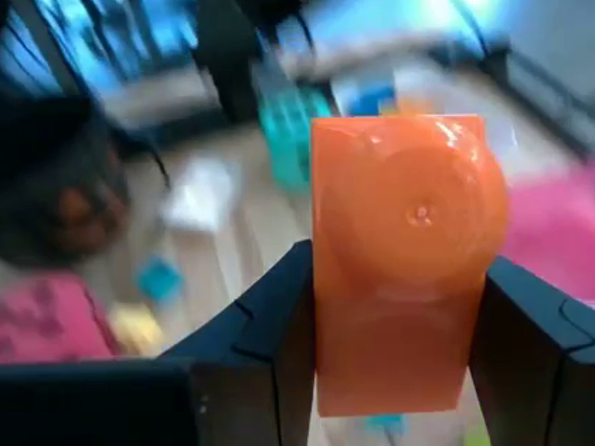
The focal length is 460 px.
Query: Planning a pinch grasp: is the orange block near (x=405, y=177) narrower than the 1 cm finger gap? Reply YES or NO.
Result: NO
